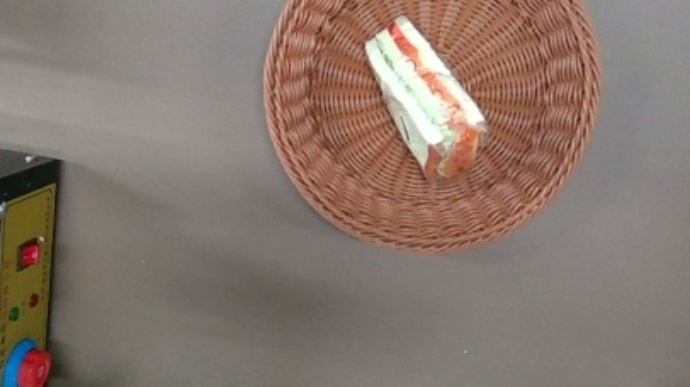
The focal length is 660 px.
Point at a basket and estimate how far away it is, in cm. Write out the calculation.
Location: (325, 148)
Endpoints: (264, 84), (600, 84)
Apparent span = 600 - 264 = 336 px
Physical span ≈ 29.3 cm
Distance = focal length * physical span / apparent span = 660 * 29.3 / 336 = 57.6 cm
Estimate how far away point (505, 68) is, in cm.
60.9
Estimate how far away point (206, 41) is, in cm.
63.1
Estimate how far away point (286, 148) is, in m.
0.60
